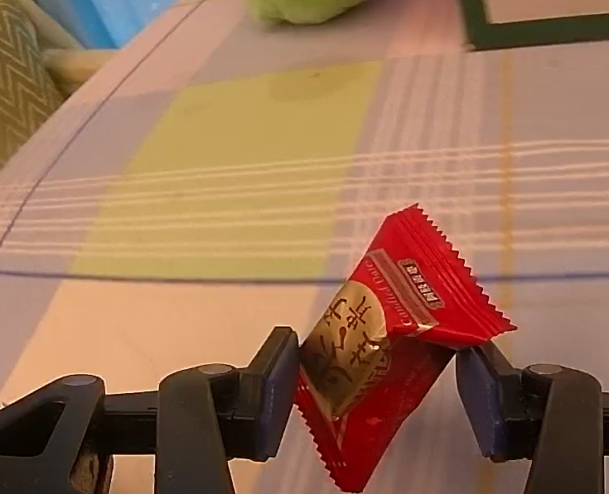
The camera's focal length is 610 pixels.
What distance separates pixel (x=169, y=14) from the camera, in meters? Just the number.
0.572
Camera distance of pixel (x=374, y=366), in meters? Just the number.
0.130
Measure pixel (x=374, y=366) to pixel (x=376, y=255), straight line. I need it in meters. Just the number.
0.027
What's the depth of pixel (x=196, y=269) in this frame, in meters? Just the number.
0.288
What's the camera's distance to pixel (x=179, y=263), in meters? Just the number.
0.296
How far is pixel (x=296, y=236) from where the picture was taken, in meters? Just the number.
0.283
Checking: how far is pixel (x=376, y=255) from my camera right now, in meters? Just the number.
0.144
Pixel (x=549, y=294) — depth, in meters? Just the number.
0.214
